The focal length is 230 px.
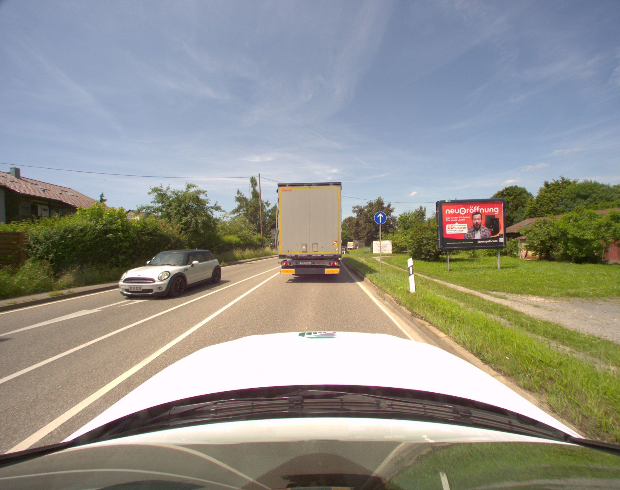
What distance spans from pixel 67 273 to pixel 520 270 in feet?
67.7

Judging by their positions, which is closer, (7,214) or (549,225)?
(549,225)

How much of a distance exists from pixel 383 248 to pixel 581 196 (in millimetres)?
31660

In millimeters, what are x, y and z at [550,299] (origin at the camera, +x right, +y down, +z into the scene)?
(7631, 1785, 7482)

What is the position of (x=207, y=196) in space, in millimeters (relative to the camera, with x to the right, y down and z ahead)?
(-8214, -3546, 17770)

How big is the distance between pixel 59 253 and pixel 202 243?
32.3 feet

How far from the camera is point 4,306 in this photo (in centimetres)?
580

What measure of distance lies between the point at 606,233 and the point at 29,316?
24.2m

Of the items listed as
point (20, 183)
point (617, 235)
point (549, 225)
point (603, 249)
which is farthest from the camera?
point (20, 183)

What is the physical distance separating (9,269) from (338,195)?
11500 millimetres

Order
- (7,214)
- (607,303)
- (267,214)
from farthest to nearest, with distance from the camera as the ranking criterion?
(267,214)
(7,214)
(607,303)

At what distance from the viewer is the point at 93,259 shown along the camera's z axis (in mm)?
9936

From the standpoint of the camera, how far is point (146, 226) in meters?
12.6

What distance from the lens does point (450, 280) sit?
10.8 metres

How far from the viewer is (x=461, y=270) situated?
13.2 metres

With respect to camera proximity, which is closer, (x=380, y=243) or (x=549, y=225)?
(x=549, y=225)

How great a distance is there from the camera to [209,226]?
18.4 meters

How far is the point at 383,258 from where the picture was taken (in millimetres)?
24023

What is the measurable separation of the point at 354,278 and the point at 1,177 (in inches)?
1447

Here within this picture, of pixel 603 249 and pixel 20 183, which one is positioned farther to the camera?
pixel 20 183

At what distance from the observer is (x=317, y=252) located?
30.3 ft

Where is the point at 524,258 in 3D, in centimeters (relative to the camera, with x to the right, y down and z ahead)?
(1764, 119, 1950)

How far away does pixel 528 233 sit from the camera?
16.7m
